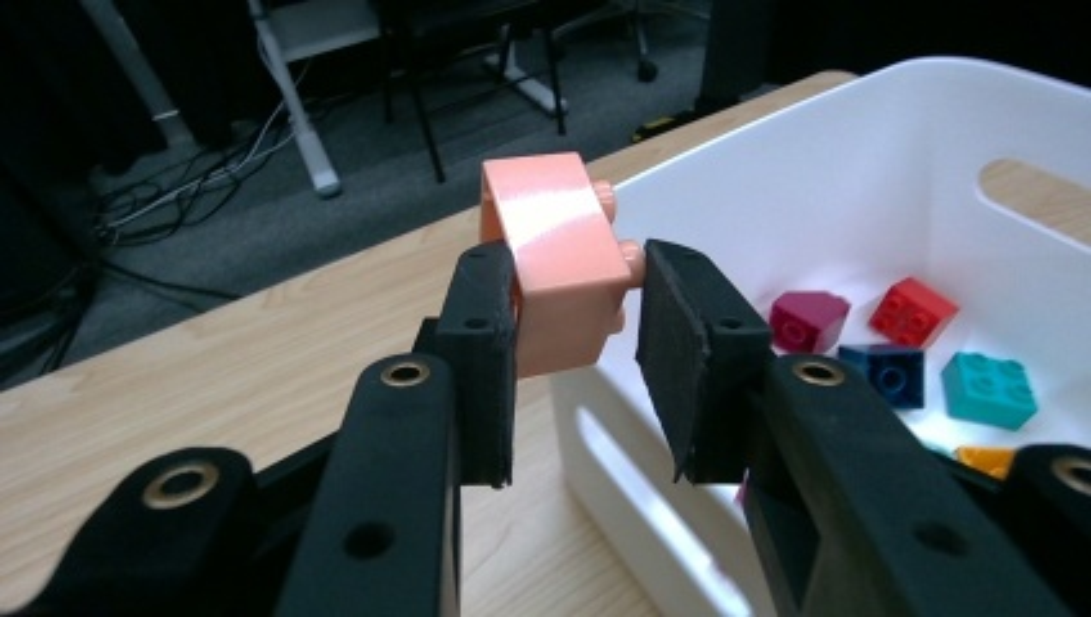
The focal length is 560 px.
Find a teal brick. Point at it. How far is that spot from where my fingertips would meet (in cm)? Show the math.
Where the fingertips would meet: at (569, 284), depth ≈ 10.8 cm
Teal brick: at (986, 384), depth ≈ 28.3 cm
Forward = object depth - fingertip depth = 28.3 - 10.8 = 17.5 cm
Right of the fingertips ≈ 22.1 cm
Down from the fingertips ≈ 4.3 cm
Distance = sqrt(forward^2 + right^2 + down^2) = sqrt(17.5^2 + 22.1^2 + 4.3^2) = 28.5 cm
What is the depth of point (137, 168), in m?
1.835
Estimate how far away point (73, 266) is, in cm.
128.3
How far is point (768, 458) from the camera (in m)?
0.076
